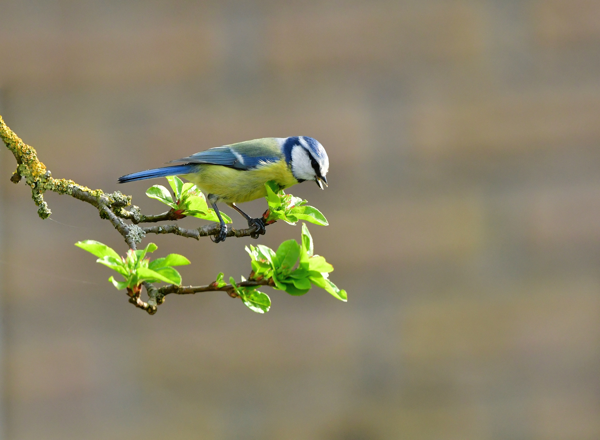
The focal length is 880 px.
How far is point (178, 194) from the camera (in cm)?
55.9
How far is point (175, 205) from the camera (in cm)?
55.5
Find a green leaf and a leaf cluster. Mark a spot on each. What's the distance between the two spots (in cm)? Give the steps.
Green leaf: at (97, 249), depth ≈ 45.9 cm
Leaf cluster: at (136, 265), depth ≈ 46.7 cm
Difference in the image plane ≈ 2.1 cm
Depth difference = 46.7 - 45.9 = 0.8 cm
Total distance = sqrt(difference in the image plane^2 + depth difference^2) = sqrt(2.1^2 + 0.8^2) = 2.2 cm
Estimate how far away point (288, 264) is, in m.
0.483
